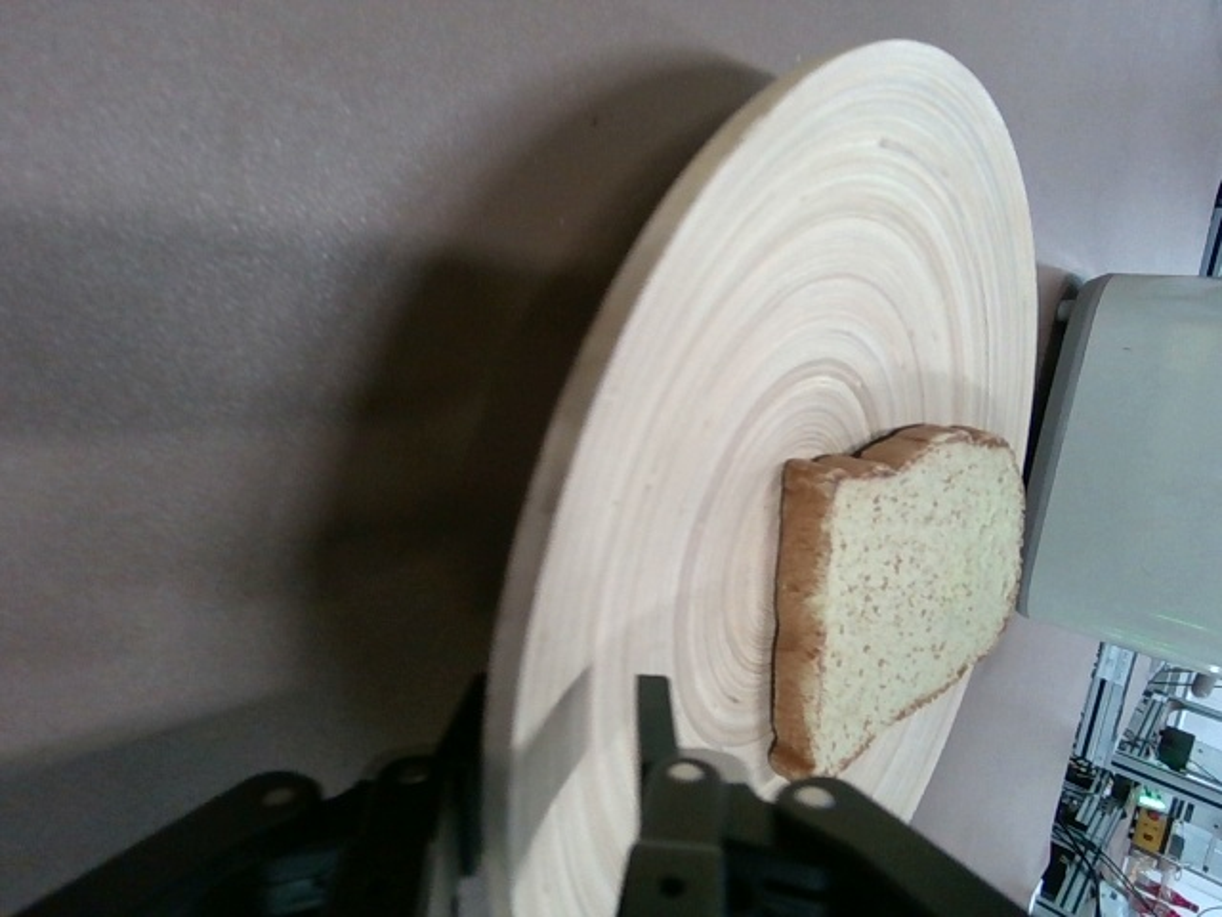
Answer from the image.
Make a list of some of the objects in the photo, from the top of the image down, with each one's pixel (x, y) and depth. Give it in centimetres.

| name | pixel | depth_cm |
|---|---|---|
| gray plastic box | [1125, 514] | 46.7 |
| bread slice | [900, 560] | 25.5 |

